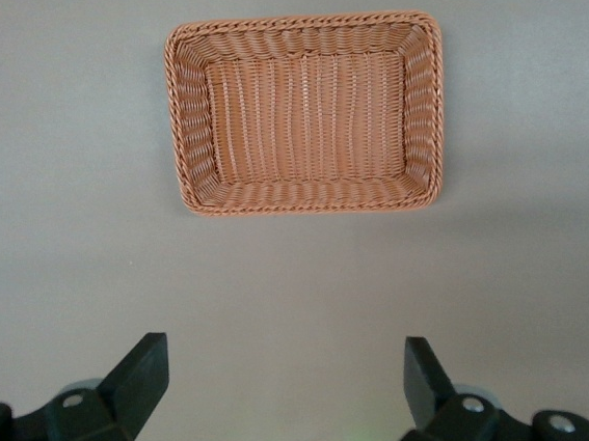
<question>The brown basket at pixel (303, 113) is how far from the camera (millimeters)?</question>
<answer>561 mm from the camera.</answer>
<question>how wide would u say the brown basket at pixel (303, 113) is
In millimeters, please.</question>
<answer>My estimate is 242 mm.</answer>
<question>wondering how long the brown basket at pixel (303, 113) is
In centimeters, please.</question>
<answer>I'd say 34.1 cm.</answer>
